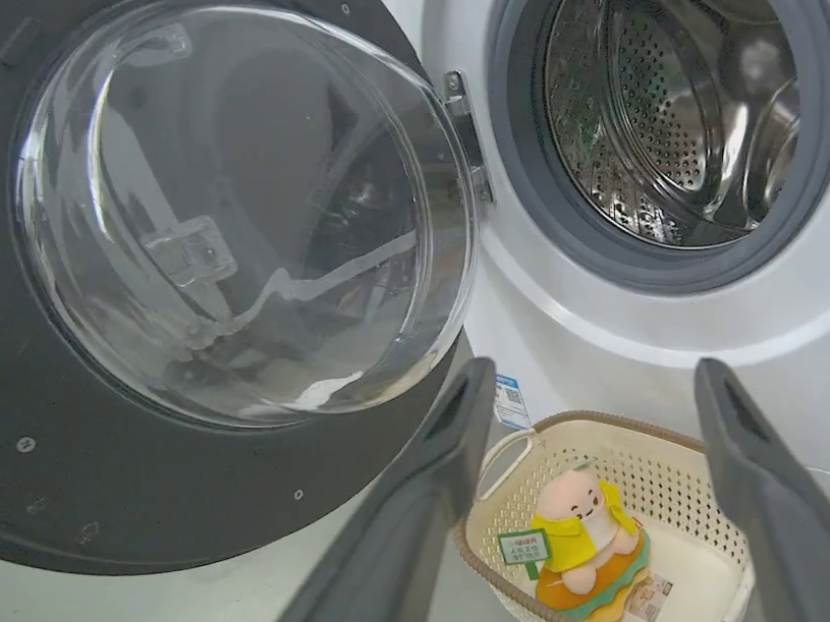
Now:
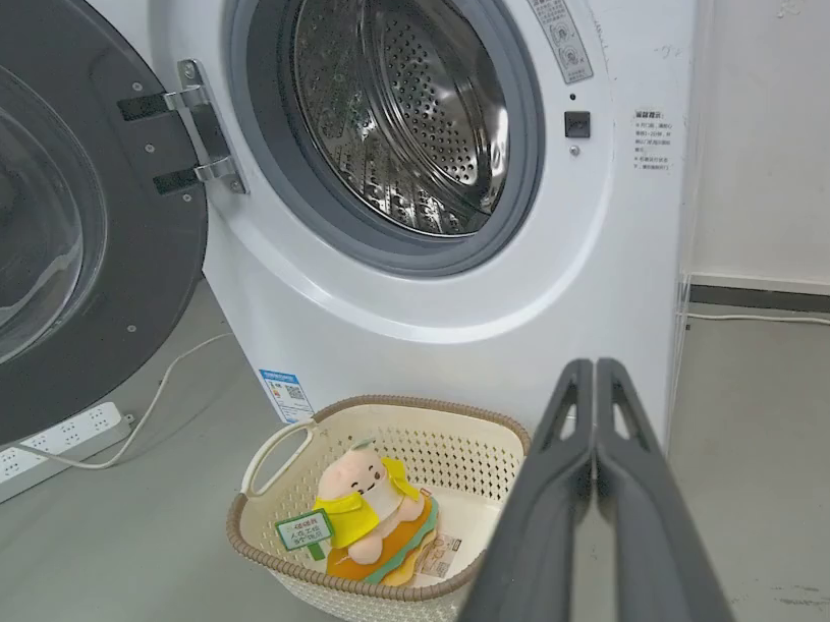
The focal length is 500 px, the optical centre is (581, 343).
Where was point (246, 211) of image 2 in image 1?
[491, 219]
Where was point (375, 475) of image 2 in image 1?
[594, 501]
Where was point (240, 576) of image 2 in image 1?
[455, 571]
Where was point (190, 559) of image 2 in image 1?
hidden
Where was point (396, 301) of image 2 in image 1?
[627, 318]
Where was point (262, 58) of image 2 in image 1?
[522, 66]
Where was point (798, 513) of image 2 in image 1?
out of view
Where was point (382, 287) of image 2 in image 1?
[614, 302]
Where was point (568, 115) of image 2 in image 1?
out of view
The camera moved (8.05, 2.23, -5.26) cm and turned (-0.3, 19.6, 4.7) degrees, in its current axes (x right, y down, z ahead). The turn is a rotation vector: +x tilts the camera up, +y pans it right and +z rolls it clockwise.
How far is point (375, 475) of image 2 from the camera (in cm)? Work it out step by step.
In image 1: (594, 501)
Lens distortion: small
Without the rotation = (594, 501) rotated by (0.3, -19.6, -4.7) degrees = (432, 511)
Parallax in x = 432 - 375 = 57 px
Pixels from centre = 432 - 581 = -149 px
Depth = (focal length × move right - pixels from centre × move ahead) / parallax = (500 × 8.05 - (-149) × (-5.26)) / 57 = (4025 - 783.74) / 57 = 3241.26 / 57 = 56.9 cm
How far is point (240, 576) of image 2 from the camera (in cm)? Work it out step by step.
In image 1: (455, 571)
Lens distortion: too large to triangulate
Estimated depth ≈ 61.5 cm
